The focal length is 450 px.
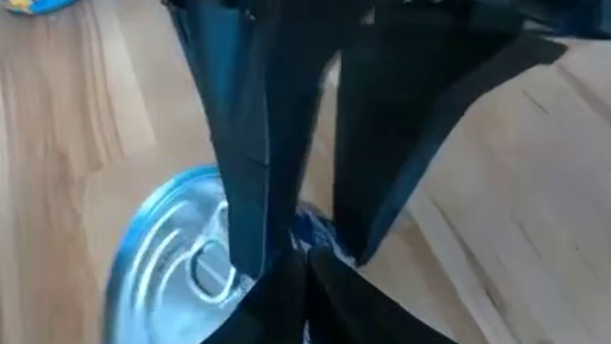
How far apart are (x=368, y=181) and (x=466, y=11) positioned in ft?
0.17

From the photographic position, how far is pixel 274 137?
101 mm

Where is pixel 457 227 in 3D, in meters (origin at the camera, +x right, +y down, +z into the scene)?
(0.059, 0.022, 0.182)

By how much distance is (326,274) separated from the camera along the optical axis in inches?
3.48

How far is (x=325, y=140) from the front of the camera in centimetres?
20.9

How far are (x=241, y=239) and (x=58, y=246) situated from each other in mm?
124

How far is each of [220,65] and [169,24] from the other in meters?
0.17

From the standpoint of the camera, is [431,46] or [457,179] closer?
[431,46]

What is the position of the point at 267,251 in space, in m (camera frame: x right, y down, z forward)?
(-0.010, 0.020, 0.115)

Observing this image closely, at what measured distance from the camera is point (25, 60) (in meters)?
0.26

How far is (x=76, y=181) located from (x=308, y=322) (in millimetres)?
169

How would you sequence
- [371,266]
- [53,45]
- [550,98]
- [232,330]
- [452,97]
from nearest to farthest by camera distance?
[232,330]
[452,97]
[371,266]
[550,98]
[53,45]

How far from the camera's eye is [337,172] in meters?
0.14

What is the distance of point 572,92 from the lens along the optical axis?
20.6 centimetres

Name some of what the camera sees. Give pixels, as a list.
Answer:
- tin (172, 285)

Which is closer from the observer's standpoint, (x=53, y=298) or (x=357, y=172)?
(x=357, y=172)

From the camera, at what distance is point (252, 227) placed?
4.51 inches

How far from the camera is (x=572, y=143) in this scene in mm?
194
